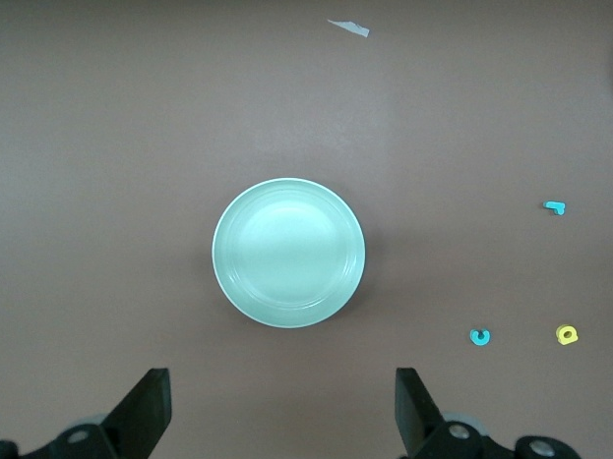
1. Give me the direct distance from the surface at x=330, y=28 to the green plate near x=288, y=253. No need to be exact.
0.30 m
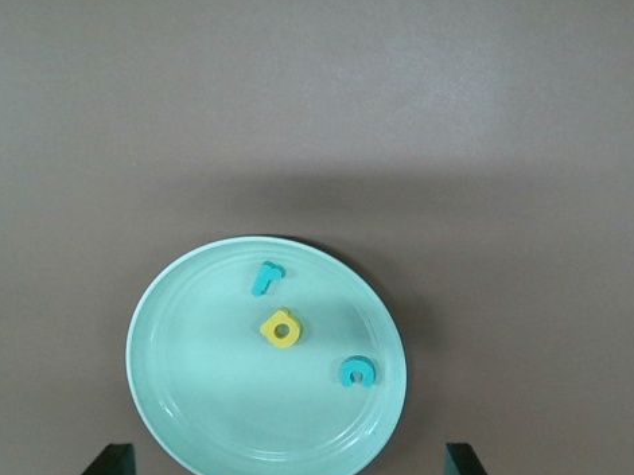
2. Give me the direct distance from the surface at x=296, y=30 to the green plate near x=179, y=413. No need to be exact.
0.29 m
